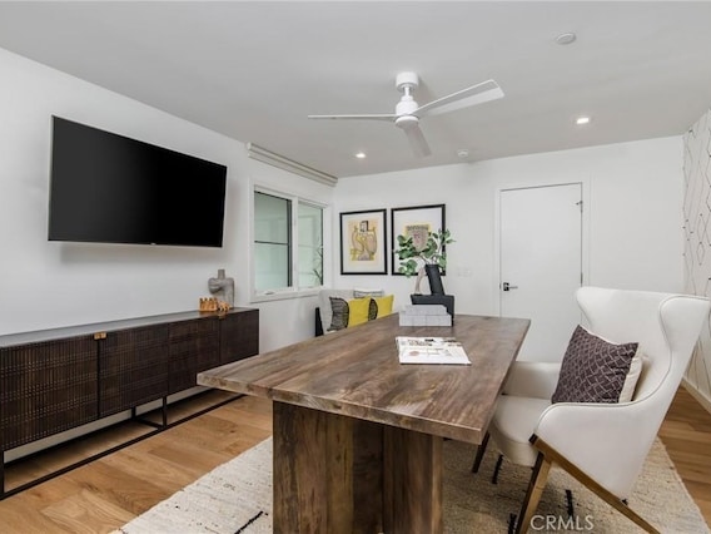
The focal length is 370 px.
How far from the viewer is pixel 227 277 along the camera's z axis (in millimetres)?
3441

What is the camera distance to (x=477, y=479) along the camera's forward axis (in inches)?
75.1

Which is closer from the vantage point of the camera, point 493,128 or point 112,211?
point 112,211

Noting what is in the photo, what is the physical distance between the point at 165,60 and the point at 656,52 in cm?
281

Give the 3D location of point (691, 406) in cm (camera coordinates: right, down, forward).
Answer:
(268, 111, 287)

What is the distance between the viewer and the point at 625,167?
11.7 feet

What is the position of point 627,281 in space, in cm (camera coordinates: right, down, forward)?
(269, 14, 358)

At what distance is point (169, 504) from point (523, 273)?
3.66 m

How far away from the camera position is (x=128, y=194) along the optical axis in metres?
2.49

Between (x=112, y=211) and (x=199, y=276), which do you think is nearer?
(x=112, y=211)

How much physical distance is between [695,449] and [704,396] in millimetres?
959

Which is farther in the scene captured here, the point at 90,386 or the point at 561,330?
the point at 561,330

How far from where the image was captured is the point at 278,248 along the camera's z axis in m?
4.34

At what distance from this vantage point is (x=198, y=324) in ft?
9.12

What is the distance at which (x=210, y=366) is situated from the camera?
9.45 ft

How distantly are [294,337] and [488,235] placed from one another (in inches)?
99.7

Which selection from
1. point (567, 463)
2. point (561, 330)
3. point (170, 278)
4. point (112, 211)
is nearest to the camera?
point (567, 463)

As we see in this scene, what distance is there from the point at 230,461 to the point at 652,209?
4135 millimetres

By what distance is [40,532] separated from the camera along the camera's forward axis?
1640 mm

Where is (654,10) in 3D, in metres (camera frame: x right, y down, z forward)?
(1.40, -1.20, 1.70)

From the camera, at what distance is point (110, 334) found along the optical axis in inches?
88.7

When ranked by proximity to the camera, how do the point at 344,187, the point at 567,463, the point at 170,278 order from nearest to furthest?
1. the point at 567,463
2. the point at 170,278
3. the point at 344,187

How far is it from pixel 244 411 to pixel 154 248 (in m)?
1.45
